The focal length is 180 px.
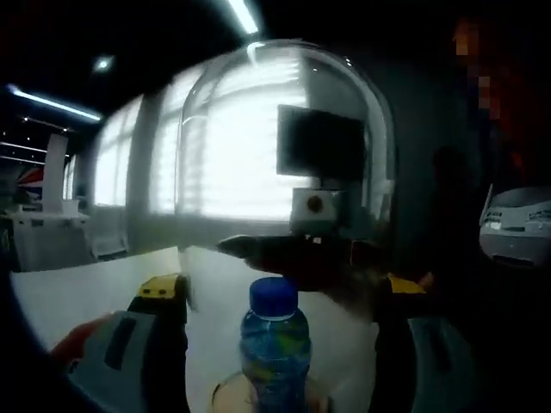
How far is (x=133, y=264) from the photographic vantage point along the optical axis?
593 millimetres

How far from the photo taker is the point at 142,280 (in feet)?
1.574

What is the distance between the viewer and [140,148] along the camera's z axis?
1.887 meters

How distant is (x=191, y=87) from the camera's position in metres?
1.763

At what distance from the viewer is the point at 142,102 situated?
1.996m

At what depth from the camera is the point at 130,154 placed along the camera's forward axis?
6.374 ft

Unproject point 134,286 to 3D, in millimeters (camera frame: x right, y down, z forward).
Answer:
(-492, 300, 413)

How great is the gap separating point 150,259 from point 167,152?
4.802ft

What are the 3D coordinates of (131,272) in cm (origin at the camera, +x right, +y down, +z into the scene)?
(-60.8, 30.2, 51.2)

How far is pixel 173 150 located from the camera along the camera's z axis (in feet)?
5.664

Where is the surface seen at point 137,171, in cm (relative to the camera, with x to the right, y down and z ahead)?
(-190.0, -35.8, 186.1)

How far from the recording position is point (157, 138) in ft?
5.940

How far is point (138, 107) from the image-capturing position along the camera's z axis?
201.3cm
